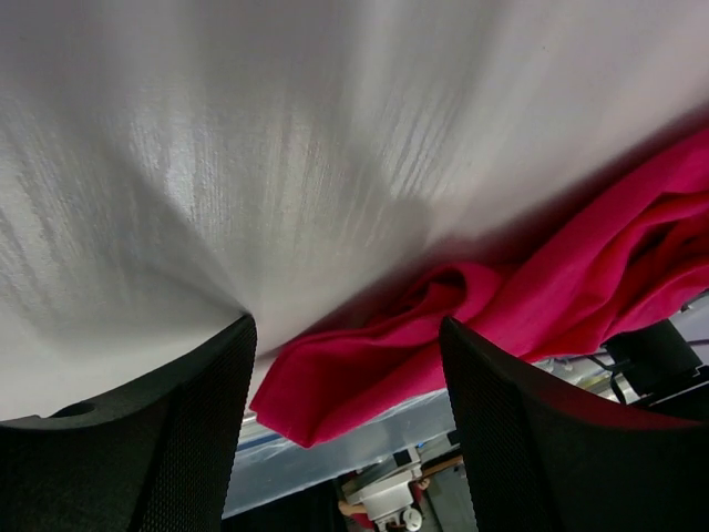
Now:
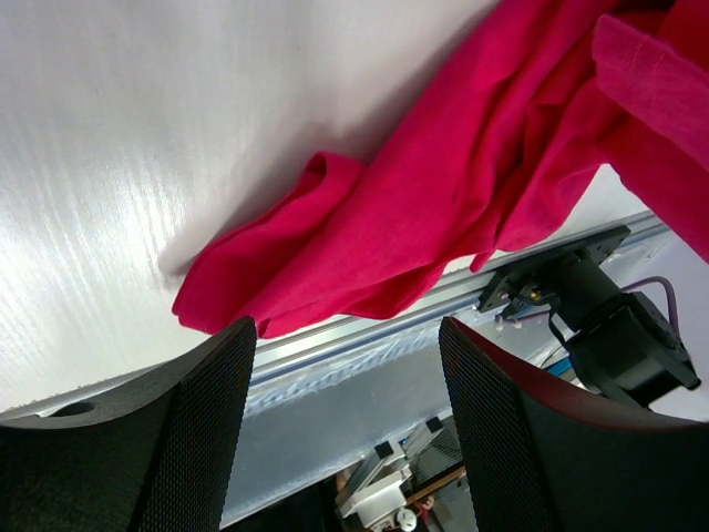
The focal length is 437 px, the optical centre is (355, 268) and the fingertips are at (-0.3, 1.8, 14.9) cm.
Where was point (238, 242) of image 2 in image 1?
[336, 345]
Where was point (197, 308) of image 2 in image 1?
[280, 410]
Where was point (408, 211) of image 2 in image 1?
[529, 317]
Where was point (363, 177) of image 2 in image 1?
[502, 291]
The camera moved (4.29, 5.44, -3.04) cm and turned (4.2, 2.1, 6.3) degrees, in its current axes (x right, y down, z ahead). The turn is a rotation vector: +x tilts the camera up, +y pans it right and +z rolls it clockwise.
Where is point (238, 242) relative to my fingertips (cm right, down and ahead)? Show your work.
Same point in image 1: (336, 345)
Lens distortion: small
Without the rotation = (336, 345) rotated by (-4.2, -2.1, -6.3) degrees = (330, 381)
Disparity in y = 381 - 242 = 139 px
Pixels from centre = 381 - 268 = 113 px
Depth = (focal length * move down - pixels from centre * move ahead) / disparity = (437 * 5.44 - 113 * (-3.04)) / 139 = (2377.28 - (-343.52)) / 139 = 2720.8 / 139 = 19.6 cm
Right of the camera = (x - centre x) * depth / focal length = (238 - 355) * 19.6 / 437 = -5.2 cm
Down from the camera = (y - centre y) * depth / focal length = (242 - 268) * 19.6 / 437 = -1.2 cm
From the fingertips = (right, down, depth) - fingertips = (-5.2, -1.2, 19.6) - (-0.3, 1.8, 14.9) = (-4.9, -3.0, 4.7) cm
Between the fingers? no
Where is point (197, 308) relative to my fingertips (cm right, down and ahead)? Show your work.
Same point in image 1: (280, 410)
Lens distortion: small
Without the rotation = (280, 410) rotated by (-4.2, -2.1, -6.3) degrees = (280, 456)
Disparity in y = 456 - 308 = 148 px
Pixels from centre = 456 - 268 = 188 px
Depth = (focal length * move down - pixels from centre * move ahead) / disparity = (437 * 5.44 - 188 * (-3.04)) / 148 = (2377.28 - (-571.52)) / 148 = 2948.8 / 148 = 19.9 cm
Right of the camera = (x - centre x) * depth / focal length = (197 - 355) * 19.9 / 437 = -7.2 cm
Down from the camera = (y - centre y) * depth / focal length = (308 - 268) * 19.9 / 437 = 1.8 cm
From the fingertips = (right, down, depth) - fingertips = (-7.2, 1.8, 19.9) - (-0.3, 1.8, 14.9) = (-6.9, 0.0, 5.0) cm
Between the fingers? no
